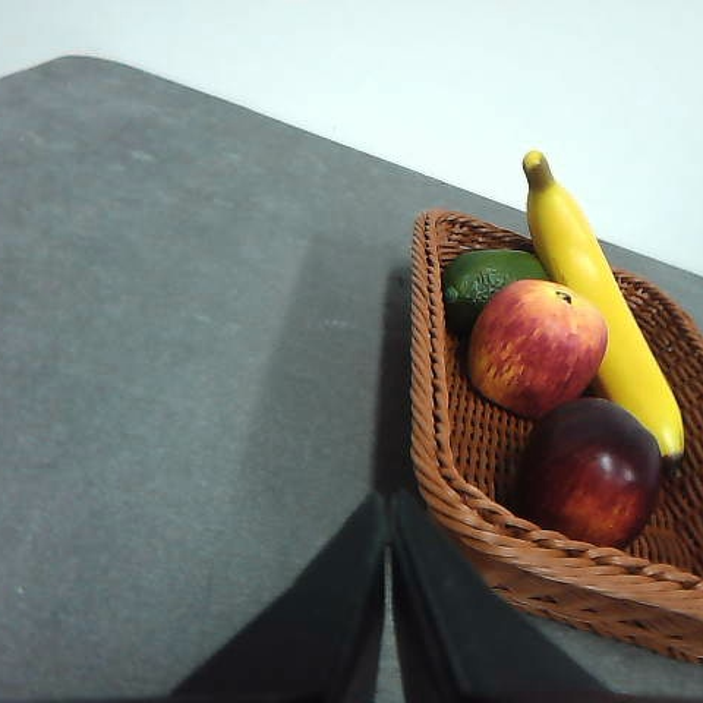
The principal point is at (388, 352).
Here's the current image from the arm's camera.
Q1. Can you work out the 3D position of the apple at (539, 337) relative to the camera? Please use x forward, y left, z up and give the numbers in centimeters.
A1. [33.2, -7.5, 0.7]

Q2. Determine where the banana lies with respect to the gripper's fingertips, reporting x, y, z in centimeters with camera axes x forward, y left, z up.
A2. [25.1, -13.4, 1.4]

